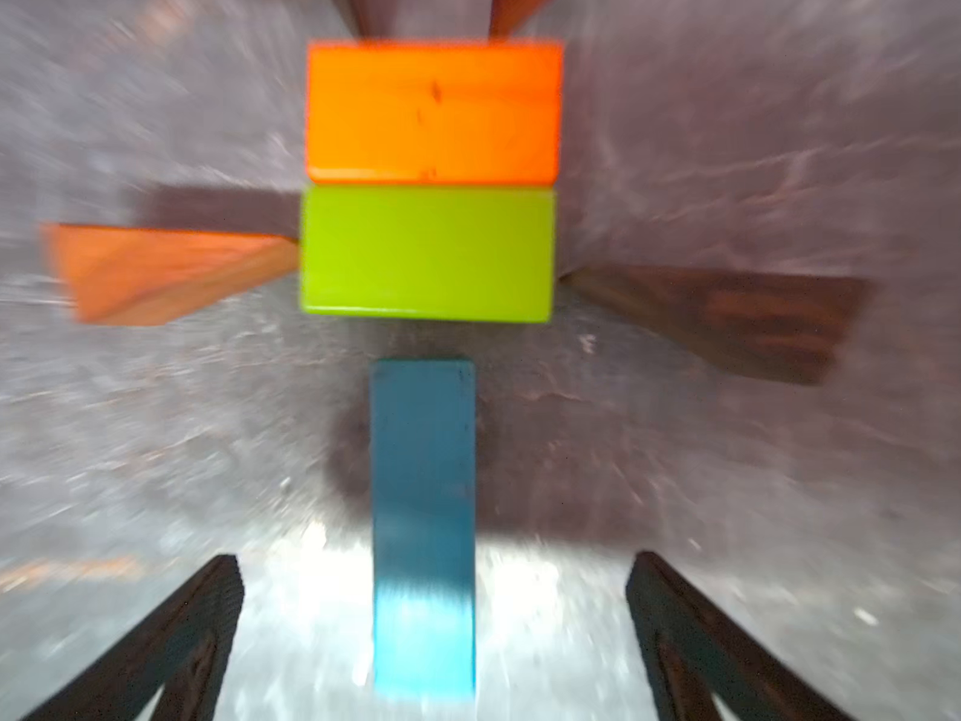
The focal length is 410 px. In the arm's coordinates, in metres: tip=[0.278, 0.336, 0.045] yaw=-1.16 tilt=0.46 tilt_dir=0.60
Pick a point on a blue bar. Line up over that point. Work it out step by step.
Blue bar: pixel (424, 498)
Where the gripper would land: (438, 541)
Offset right in the image ≈ -0.005 m
Offset up in the image ≈ 0.012 m
Image right, in the arm's axes = (cos(yaw), sin(yaw)) = (cos(-1.16), sin(-1.16)) = (0.399, -0.917)
Image up, in the arm's axes = (-sin(yaw), cos(yaw)) = (0.917, 0.399)
Move = offset right * image right + offset up * image up = -0.005 * (0.399, -0.917) + 0.012 * (0.917, 0.399) = (0.009, 0.009) m
Goal = tip + move = (0.278, 0.336) + (0.009, 0.009) = (0.287, 0.345) m
Distance to move = sqrt(0.009^2 + 0.009^2) = 0.013 m
Lined up already (within 0.02 m)? 0.013 < 0.02, so yes
